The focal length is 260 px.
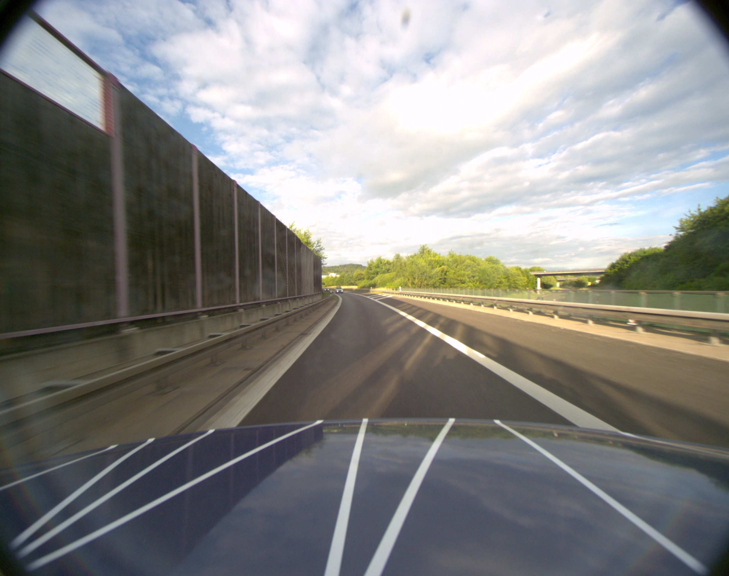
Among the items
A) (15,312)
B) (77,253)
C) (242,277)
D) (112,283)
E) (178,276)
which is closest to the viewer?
(15,312)

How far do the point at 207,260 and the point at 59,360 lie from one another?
3812 mm

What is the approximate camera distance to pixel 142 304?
4.66 meters

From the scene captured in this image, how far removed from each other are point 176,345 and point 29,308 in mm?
2416

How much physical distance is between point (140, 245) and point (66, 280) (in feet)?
4.48

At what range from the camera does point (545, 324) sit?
849 centimetres

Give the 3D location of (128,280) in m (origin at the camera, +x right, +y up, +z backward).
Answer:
(-4.07, 0.17, -4.40)

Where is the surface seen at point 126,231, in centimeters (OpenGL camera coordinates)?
(-408, 101, -437)

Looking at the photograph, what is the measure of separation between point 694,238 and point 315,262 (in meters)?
52.2

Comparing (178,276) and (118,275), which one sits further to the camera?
(178,276)

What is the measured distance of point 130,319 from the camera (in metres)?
4.43

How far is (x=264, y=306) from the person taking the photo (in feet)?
34.9

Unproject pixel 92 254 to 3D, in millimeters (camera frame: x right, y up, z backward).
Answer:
(-4057, 544, -3799)

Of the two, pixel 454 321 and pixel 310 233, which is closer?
pixel 454 321

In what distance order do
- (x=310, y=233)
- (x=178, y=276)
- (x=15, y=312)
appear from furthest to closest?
(x=310, y=233) → (x=178, y=276) → (x=15, y=312)

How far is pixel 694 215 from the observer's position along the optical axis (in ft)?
122

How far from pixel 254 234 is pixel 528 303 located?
10.8 meters

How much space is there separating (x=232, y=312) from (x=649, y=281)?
64.3 meters

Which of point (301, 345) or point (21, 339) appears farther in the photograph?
point (301, 345)

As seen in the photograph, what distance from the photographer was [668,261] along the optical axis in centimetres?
4266

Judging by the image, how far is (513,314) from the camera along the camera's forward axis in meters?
11.3

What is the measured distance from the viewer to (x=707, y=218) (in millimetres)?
36458

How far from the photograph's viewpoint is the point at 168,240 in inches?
208
